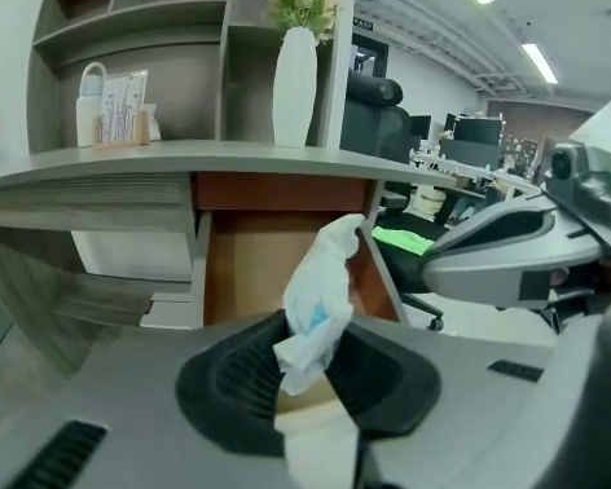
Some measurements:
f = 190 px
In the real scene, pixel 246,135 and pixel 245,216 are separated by 33.1 cm, point to point.
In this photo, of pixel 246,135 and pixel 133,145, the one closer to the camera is pixel 133,145.
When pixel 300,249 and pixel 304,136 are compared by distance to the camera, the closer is pixel 300,249.
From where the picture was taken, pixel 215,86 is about 38.2 cm away.
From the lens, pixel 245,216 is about 27.3 cm away.
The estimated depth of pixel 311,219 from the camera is 29.6 cm.
